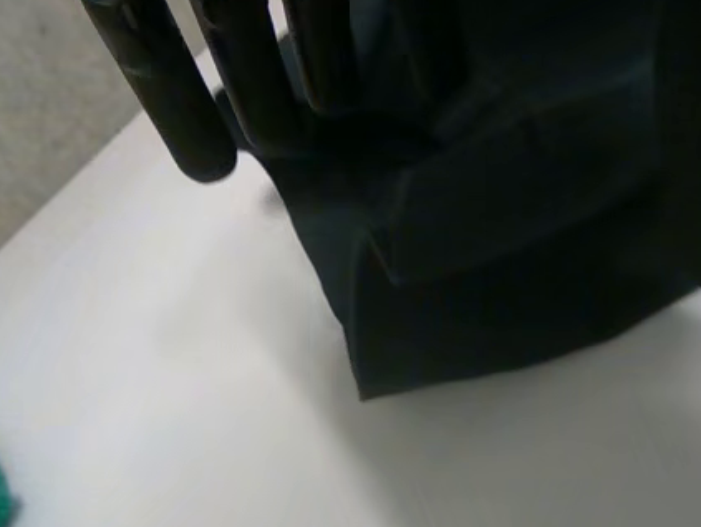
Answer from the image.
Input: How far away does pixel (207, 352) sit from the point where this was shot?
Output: 27.1 centimetres
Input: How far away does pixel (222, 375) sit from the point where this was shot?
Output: 25.4 centimetres
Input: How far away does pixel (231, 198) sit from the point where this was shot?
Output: 36.0 centimetres
